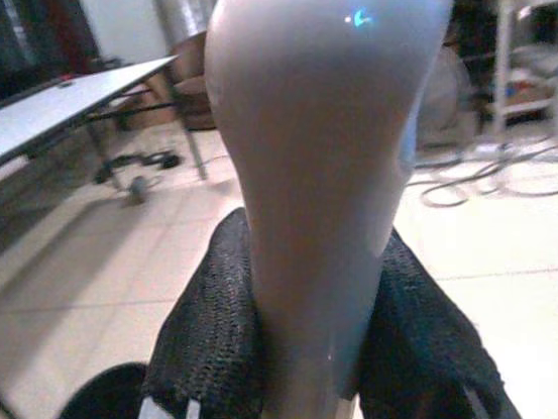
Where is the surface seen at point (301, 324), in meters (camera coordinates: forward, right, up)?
(0.062, 0.003, -0.017)

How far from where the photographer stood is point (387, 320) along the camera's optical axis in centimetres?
6.7

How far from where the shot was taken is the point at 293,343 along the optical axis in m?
0.064

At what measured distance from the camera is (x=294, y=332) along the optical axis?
0.205 ft

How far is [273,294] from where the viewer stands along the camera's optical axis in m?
0.061

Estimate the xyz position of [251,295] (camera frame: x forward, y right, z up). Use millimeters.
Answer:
(65, -4, -14)

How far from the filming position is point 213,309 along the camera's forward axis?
2.48 inches

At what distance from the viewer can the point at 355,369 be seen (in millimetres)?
69

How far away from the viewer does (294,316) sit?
0.201ft

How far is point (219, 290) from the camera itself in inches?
2.57

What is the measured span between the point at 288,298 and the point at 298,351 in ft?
0.033

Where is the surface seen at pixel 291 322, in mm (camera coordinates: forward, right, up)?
(62, 2, -17)

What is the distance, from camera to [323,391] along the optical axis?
68mm
